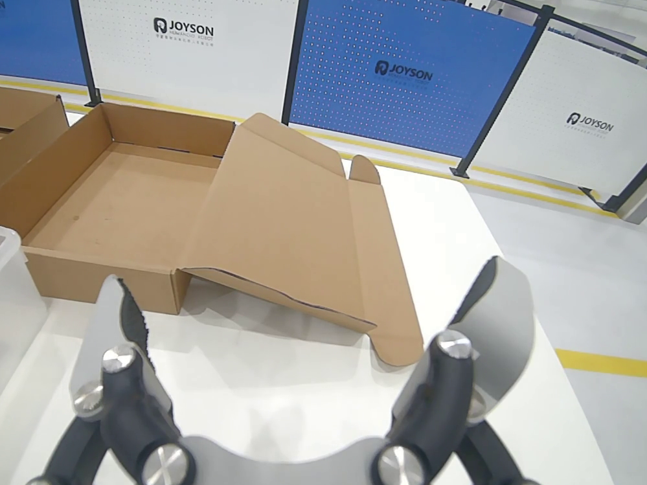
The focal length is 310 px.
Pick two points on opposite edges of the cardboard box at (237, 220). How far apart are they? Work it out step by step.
Real size ~ 47.9 cm
Edge pixels: (12, 176), (398, 253)
Apparent size = sqrt((398 - 12)**2 + (253 - 176)**2) = 394 px
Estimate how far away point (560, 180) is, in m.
2.416
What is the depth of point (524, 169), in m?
2.402
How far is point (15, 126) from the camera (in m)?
0.473
